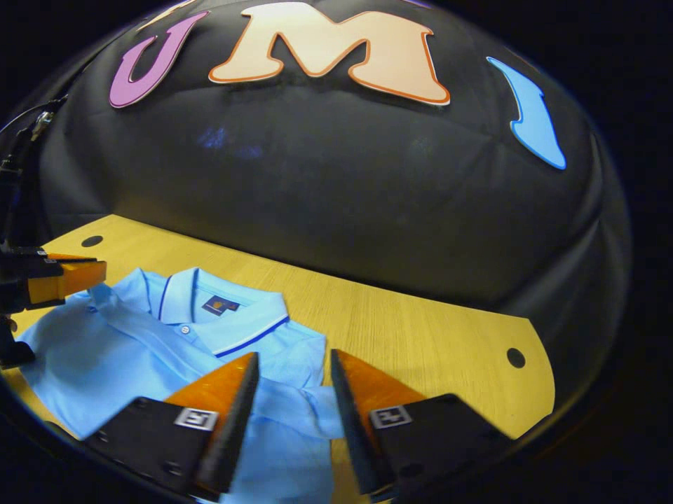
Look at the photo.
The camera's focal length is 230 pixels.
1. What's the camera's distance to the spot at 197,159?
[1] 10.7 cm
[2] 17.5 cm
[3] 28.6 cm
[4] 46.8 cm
[3]
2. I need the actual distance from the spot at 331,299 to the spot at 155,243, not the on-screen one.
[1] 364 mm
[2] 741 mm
[1]
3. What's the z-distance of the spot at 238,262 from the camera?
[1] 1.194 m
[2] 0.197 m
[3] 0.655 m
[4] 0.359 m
[4]
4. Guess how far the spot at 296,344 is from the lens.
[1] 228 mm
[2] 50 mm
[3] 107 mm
[1]
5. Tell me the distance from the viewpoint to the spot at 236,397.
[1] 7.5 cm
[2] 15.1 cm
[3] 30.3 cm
[1]
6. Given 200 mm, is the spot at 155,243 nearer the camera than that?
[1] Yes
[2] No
[2]
